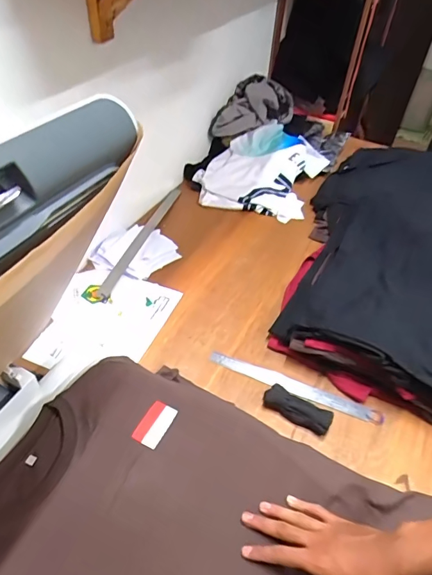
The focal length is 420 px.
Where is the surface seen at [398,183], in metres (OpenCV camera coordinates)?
(0.576, -0.328, 1.321)

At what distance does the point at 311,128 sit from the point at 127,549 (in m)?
1.39

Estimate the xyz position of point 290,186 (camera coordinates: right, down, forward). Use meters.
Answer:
(0.236, -0.321, 1.328)

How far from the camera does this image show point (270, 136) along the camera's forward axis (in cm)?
136.6

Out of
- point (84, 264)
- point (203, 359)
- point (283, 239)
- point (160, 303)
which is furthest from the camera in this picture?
point (283, 239)

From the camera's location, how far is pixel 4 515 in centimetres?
53.3

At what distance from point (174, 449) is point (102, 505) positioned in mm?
119

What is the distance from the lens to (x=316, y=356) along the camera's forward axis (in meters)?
0.81

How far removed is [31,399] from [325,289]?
0.59 metres

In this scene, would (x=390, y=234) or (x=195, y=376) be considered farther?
(x=390, y=234)

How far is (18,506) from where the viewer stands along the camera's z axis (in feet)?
1.78

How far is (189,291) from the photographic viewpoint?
3.206ft

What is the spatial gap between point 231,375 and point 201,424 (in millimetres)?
198

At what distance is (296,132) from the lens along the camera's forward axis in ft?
4.60

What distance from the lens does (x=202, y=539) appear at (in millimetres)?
555

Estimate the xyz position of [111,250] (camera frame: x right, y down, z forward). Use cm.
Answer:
(-25.7, -9.2, 103.0)

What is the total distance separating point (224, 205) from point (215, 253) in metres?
0.22

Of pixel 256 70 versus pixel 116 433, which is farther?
pixel 256 70

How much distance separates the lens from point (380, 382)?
782 millimetres

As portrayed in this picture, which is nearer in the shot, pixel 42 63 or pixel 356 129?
pixel 42 63

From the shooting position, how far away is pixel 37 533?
0.53 m

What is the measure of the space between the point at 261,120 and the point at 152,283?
2.353 feet

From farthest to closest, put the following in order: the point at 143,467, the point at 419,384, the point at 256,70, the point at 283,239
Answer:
the point at 256,70
the point at 283,239
the point at 419,384
the point at 143,467
